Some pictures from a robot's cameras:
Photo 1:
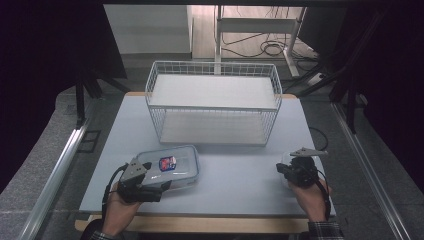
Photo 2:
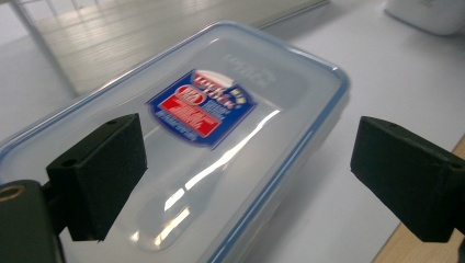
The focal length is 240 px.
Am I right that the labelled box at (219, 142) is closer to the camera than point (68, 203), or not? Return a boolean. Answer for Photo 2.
false
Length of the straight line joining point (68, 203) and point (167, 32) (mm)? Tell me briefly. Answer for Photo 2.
The estimated distance from point (167, 32) to point (68, 203) is 256 millimeters.
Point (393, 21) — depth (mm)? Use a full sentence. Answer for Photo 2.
From the look of it, point (393, 21) is 359 millimeters from the camera.
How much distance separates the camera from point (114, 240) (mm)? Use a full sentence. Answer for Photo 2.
From the look of it, point (114, 240) is 155 millimeters from the camera.
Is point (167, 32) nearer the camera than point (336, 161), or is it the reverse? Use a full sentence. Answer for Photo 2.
Of point (167, 32) and point (336, 161), nearest the camera position is point (336, 161).
